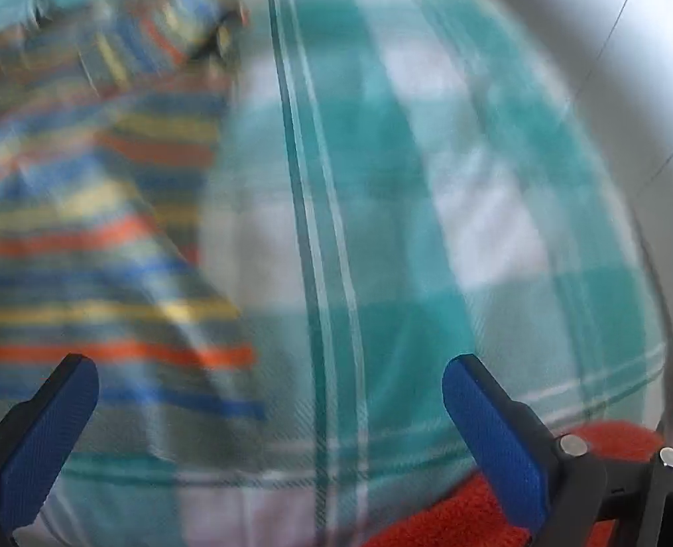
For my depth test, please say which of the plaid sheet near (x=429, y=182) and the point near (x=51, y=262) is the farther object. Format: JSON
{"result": "plaid sheet"}

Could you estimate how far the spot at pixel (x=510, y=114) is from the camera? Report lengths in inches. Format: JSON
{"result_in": 13}

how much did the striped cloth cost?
i can't tell what it cost from a photo.

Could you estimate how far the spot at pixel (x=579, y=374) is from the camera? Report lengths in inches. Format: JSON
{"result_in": 9}

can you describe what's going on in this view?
a gripper with two blue-padded fingers is over a green and white plaid cloth. a striped piece of fabric lies on the left, and there's something red and fuzzy at the bottom right. a pale surface with thin dark lines shows in the top right corner.

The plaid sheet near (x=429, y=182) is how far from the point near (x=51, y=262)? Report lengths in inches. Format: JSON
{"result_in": 10}

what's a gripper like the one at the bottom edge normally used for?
grabbing and holding things

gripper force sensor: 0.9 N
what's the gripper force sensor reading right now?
it's reading 0.9 N.

